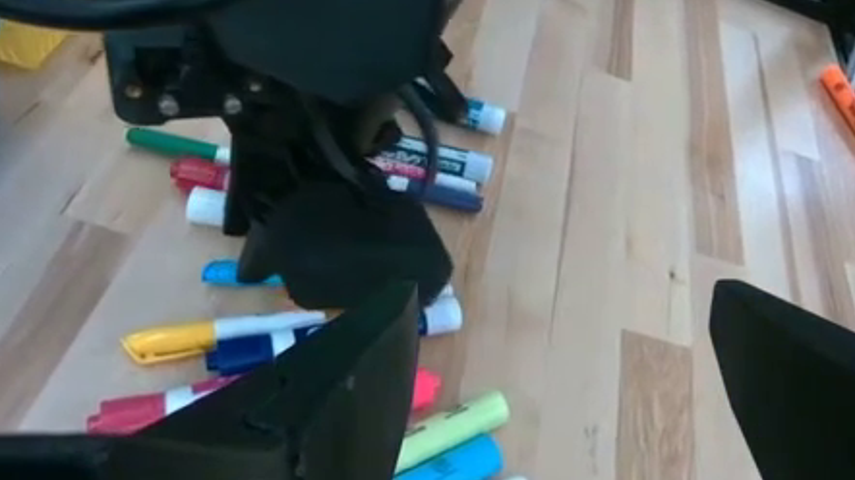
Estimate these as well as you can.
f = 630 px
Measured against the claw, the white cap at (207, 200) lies left.
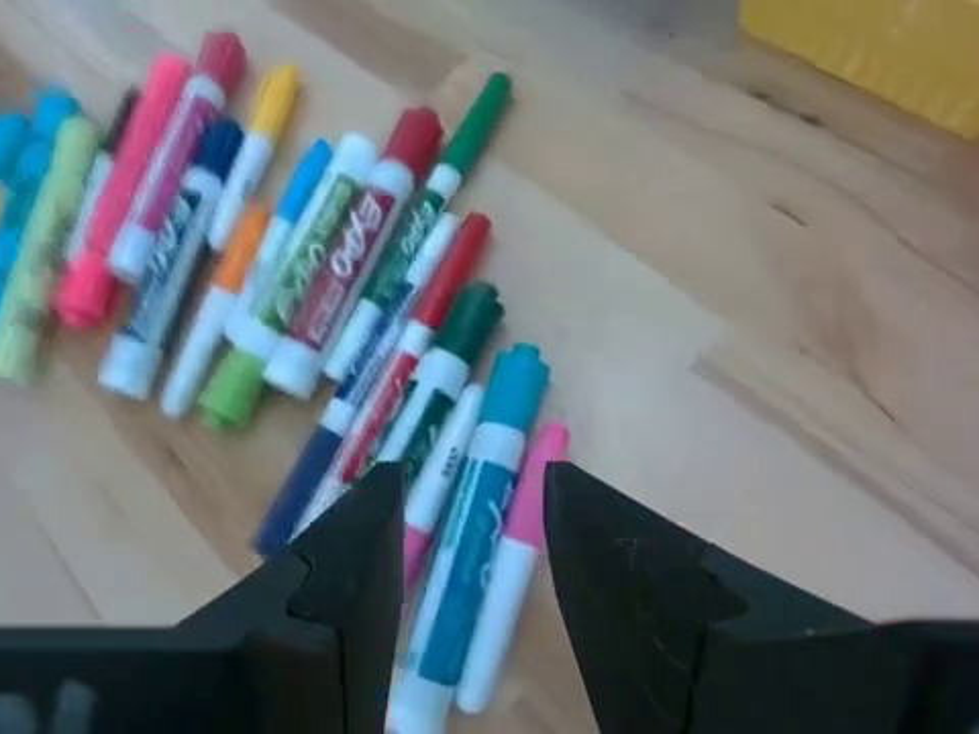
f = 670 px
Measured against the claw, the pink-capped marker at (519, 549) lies right.
